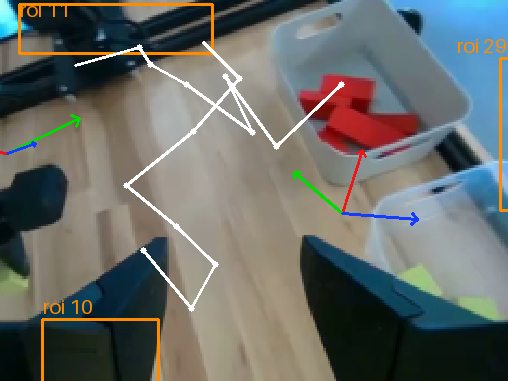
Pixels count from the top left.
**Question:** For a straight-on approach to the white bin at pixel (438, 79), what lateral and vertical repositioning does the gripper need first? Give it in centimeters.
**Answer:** 22.3 to the right, then 4.0 up

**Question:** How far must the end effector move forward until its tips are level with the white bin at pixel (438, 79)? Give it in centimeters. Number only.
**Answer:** 26.6

